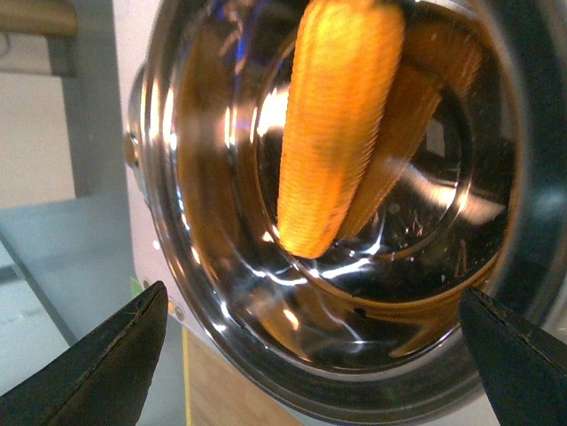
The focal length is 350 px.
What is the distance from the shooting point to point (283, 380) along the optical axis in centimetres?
18.9

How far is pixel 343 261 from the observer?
258mm

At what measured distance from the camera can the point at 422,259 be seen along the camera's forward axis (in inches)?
8.57

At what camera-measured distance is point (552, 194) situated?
9.7 centimetres

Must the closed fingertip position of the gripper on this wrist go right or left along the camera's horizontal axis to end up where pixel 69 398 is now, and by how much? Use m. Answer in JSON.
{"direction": "left", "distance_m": 0.046}

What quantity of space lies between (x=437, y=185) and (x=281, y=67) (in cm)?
12.9

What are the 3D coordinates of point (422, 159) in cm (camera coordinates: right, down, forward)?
(8.2, -3.4, 20.7)

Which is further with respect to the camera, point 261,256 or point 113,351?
point 261,256

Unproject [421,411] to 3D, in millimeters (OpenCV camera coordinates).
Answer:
(51, 72, 131)

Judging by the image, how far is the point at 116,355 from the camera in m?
0.075

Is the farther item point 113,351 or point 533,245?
point 533,245

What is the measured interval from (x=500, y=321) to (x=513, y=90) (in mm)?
62

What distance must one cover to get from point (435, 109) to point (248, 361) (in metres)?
0.178

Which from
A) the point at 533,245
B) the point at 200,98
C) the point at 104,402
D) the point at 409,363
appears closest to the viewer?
the point at 104,402

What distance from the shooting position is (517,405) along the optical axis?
0.079 meters

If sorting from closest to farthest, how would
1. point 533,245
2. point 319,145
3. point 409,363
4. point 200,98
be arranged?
point 533,245 < point 409,363 < point 319,145 < point 200,98

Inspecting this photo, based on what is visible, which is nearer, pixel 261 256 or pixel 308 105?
pixel 308 105

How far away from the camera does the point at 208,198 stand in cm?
26.4

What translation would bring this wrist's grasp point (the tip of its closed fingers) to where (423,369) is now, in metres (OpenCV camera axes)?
(0.046, 0.036, 0.034)

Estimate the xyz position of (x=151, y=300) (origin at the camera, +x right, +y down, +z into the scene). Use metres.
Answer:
(-0.034, 0.021, 0.090)

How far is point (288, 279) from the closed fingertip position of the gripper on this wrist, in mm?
170

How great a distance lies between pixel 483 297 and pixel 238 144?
0.213 metres

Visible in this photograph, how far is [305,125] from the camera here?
175mm

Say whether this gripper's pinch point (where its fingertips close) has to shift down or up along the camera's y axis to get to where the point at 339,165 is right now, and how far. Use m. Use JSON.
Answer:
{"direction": "up", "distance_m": 0.049}

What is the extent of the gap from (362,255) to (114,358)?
196 millimetres

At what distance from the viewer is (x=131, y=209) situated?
63.3 centimetres

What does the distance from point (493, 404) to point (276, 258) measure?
0.198 meters
